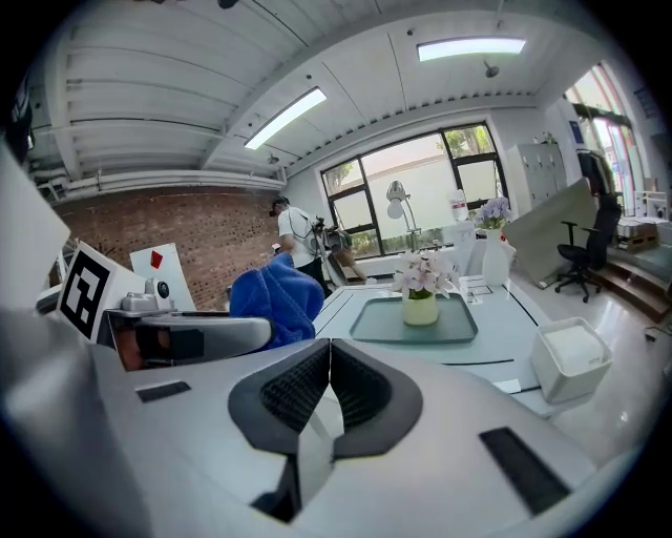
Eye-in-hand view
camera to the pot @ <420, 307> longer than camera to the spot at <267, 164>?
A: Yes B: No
B: No
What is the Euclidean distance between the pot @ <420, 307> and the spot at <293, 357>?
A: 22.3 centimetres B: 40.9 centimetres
B: 40.9 centimetres
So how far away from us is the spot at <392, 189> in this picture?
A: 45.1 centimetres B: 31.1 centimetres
A: 45.1 centimetres
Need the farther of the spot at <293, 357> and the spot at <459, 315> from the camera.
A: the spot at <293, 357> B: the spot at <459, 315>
B: the spot at <459, 315>
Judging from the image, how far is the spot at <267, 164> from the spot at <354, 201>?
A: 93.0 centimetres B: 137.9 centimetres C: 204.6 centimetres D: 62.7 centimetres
C: 204.6 centimetres
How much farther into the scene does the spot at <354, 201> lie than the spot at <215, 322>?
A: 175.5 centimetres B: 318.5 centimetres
B: 318.5 centimetres
